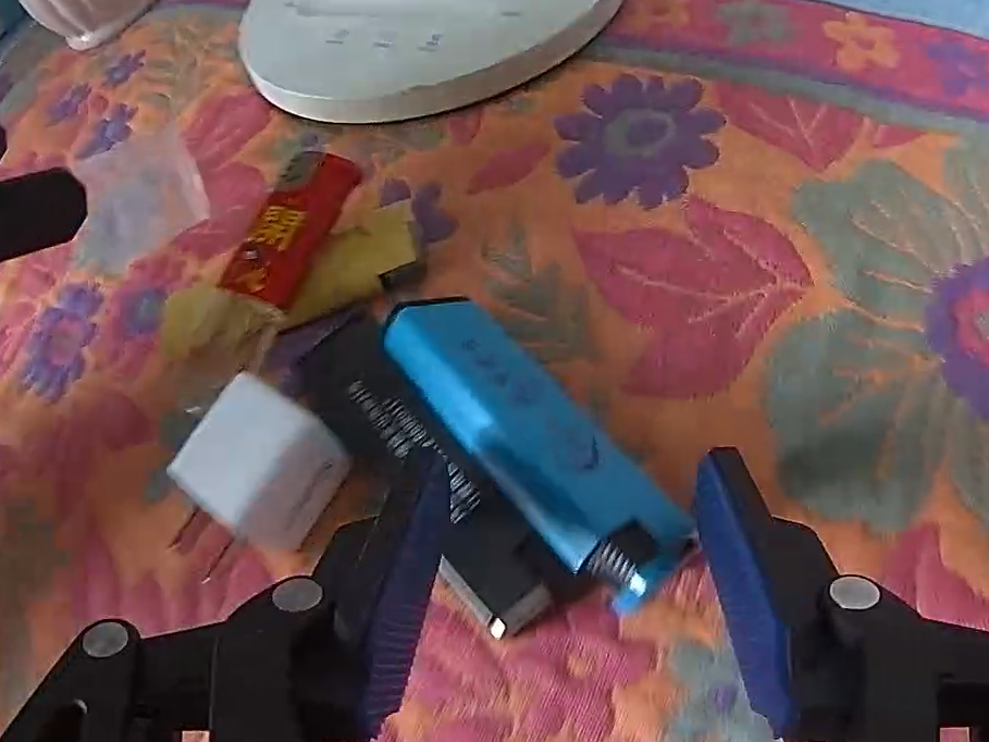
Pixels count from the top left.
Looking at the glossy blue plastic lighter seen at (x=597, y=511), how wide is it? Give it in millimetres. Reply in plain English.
A gripper closing on the glossy blue plastic lighter seen at (x=597, y=511) needs an opening of about 22 mm.

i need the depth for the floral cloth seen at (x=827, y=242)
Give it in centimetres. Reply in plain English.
Measured from the camera, the floral cloth seen at (x=827, y=242) is 16.5 cm away.

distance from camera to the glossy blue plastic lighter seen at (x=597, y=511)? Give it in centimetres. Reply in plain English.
From the lens, the glossy blue plastic lighter seen at (x=597, y=511) is about 11.6 cm away.

